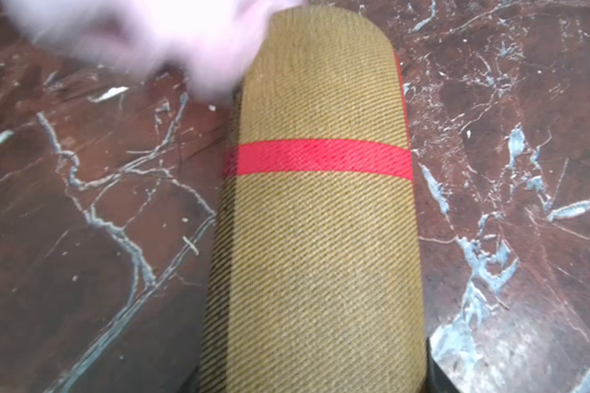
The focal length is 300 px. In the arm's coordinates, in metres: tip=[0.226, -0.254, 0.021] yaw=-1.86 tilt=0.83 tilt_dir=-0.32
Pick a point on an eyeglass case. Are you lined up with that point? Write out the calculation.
Eyeglass case: pixel (318, 249)
Where the gripper would land if lowered vertically: (315, 361)
Gap right in the picture: about -0.001 m
Gap up in the picture: about 0.027 m
Picture right, in the arm's axes = (cos(yaw), sin(yaw)) = (cos(-1.86), sin(-1.86)) = (-0.285, -0.958)
Picture up, in the arm's axes = (-sin(yaw), cos(yaw)) = (0.958, -0.285)
Move = gap right * picture right + gap up * picture up = -0.001 * (-0.285, -0.958) + 0.027 * (0.958, -0.285) = (0.026, -0.007) m
New position = tip + move = (0.226, -0.254) + (0.026, -0.007) = (0.252, -0.261) m
Distance to move = sqrt(0.026^2 + (-0.007)^2) = 0.027 m
Lined up (within 0.02 m)? 0.027 >= 0.02, so no
